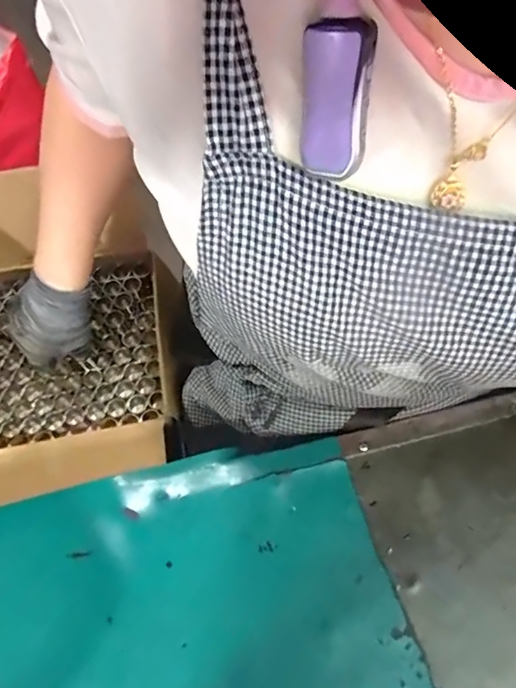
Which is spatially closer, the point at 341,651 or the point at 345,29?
the point at 345,29

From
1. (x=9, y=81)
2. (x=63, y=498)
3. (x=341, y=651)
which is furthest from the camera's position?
(x=9, y=81)

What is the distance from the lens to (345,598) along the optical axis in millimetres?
369

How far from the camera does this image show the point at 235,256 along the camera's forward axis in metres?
0.233

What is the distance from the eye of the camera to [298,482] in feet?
1.322

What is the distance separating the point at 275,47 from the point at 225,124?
0.111 feet

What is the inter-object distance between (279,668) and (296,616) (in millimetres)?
36

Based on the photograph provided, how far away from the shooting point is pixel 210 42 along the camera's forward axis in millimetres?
176

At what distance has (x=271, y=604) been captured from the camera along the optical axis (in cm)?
36.7

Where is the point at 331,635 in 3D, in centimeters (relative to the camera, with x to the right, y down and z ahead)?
(5.6, 22.2, 35.8)

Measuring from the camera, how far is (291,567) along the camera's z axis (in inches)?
14.91

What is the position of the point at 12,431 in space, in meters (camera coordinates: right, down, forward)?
(-0.299, 0.106, 0.573)

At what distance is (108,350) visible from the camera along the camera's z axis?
1.980ft

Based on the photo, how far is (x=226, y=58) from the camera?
0.581 feet

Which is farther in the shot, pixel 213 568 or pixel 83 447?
pixel 83 447

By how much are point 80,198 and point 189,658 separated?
0.396 metres

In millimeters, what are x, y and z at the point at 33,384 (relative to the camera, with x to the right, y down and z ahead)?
(-284, 51, 595)

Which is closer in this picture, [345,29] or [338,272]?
[345,29]

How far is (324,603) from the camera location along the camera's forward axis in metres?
0.368

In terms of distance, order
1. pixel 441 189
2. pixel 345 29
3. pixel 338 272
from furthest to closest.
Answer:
pixel 338 272 > pixel 441 189 > pixel 345 29

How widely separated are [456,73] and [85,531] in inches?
15.61

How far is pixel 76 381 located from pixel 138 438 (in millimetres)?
133

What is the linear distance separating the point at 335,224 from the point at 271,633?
0.312 m
